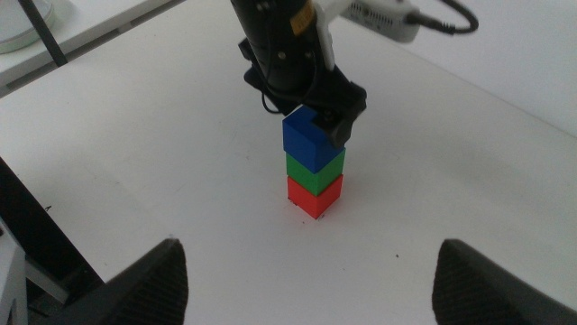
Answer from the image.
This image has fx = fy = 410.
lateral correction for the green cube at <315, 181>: right
